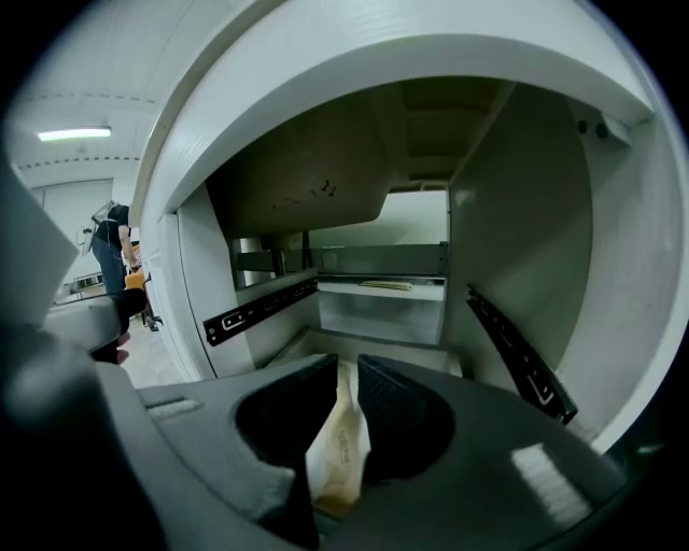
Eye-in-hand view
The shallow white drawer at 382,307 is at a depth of 51.6 cm.
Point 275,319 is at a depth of 23.0 cm.
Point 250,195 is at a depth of 15.8 cm.
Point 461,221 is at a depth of 26.3 cm.
